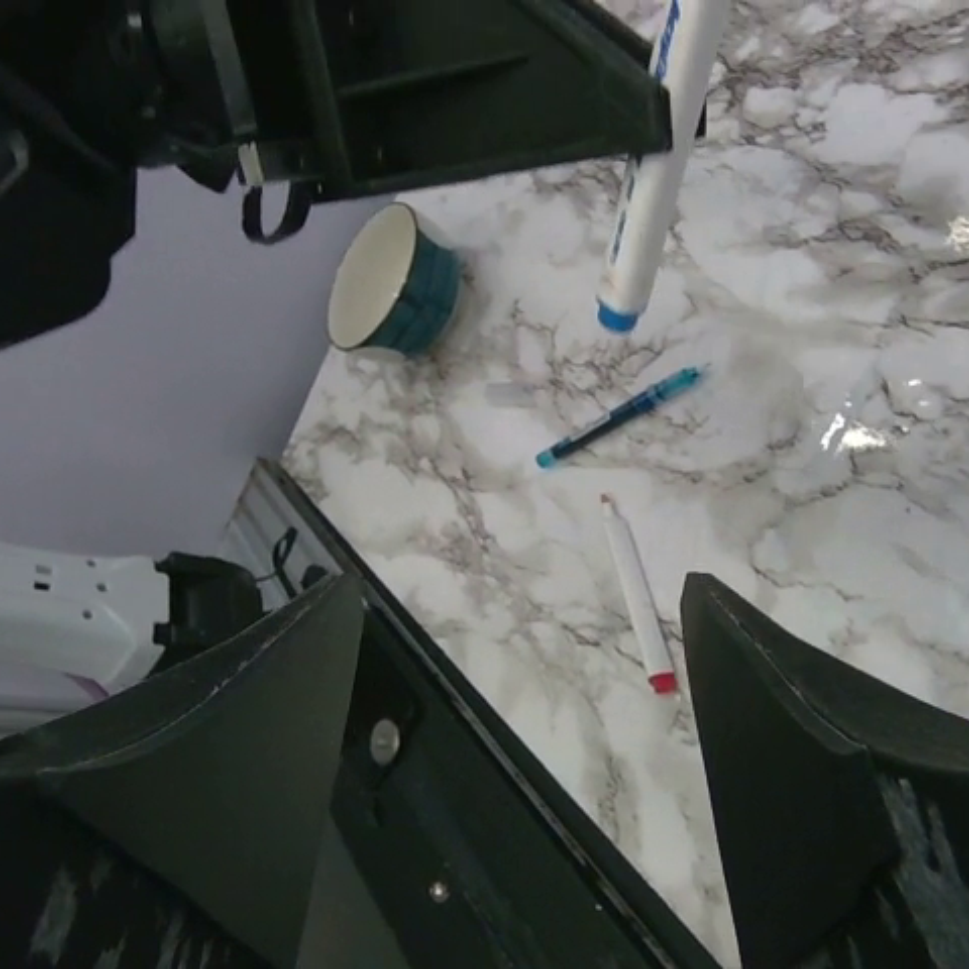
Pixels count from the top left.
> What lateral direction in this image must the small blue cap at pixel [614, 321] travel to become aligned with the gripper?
left
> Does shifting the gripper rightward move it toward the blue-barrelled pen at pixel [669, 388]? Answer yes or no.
yes
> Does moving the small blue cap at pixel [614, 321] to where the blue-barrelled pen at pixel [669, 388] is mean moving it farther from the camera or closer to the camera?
farther
